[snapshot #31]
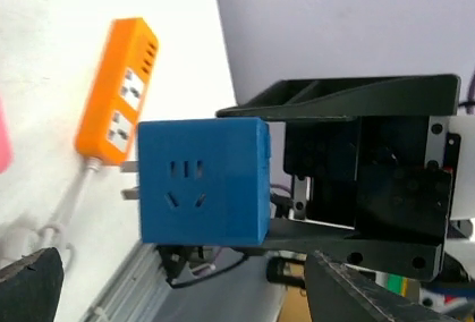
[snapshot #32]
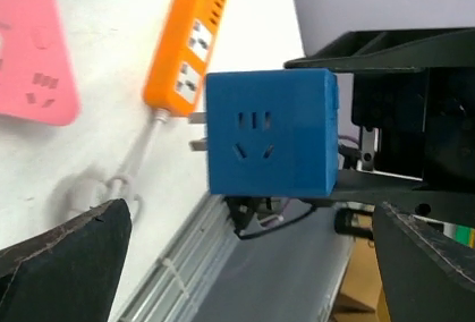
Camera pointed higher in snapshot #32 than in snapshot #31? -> no
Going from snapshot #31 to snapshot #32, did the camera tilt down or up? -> down
